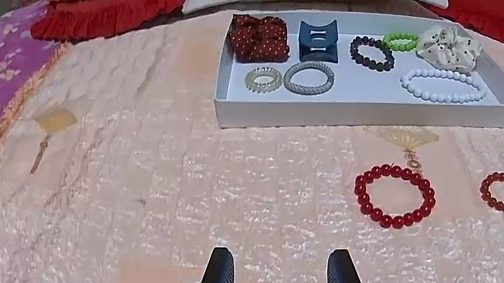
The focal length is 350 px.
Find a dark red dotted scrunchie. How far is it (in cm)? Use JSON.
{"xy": [259, 35], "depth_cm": 41.1}
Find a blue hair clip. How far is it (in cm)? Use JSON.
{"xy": [318, 41], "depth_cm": 40.0}
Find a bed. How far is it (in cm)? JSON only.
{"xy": [170, 204], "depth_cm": 27.2}
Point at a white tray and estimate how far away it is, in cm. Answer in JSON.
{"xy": [368, 110], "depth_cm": 31.6}
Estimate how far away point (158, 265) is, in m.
0.236
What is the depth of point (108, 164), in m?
0.304
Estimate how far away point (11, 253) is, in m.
0.235
